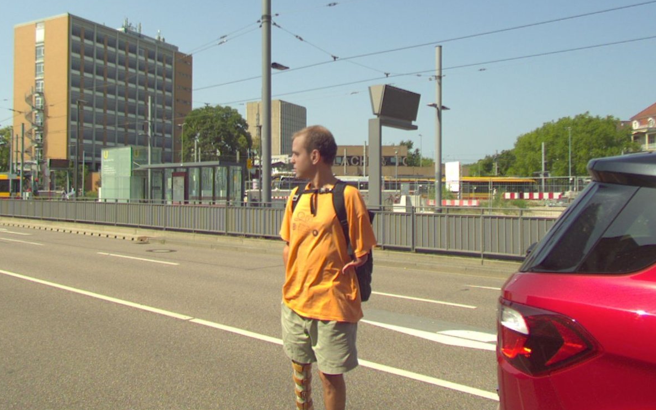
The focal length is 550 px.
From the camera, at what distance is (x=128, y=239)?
663 inches

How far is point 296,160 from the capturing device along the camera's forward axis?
2751 mm

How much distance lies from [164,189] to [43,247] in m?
20.4

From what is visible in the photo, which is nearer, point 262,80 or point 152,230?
point 262,80

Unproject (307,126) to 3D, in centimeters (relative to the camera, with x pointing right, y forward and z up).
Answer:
(-10, 272, 38)

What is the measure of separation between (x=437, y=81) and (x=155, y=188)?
23.7 meters

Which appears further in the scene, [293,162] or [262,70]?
[262,70]

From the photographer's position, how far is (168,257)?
1231cm

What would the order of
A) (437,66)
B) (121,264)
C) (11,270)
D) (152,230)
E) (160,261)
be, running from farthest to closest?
(437,66), (152,230), (160,261), (121,264), (11,270)

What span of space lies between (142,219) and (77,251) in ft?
13.2

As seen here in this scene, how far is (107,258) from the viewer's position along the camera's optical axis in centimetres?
1167

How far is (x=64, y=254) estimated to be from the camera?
39.9 feet

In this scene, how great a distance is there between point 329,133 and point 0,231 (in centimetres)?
2171

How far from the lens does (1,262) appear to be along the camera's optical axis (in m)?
10.6

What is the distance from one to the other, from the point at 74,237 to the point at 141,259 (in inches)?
309

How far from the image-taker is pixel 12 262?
10606 millimetres

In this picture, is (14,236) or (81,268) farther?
(14,236)

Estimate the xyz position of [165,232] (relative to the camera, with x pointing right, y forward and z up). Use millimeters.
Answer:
(-5057, 16695, -825)

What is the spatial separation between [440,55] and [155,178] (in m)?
23.9

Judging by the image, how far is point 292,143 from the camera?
107 inches

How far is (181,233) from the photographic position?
1652 cm

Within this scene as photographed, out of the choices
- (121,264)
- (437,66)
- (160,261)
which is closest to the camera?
(121,264)

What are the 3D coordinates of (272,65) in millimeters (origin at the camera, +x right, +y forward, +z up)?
(-1512, 14557, 3646)
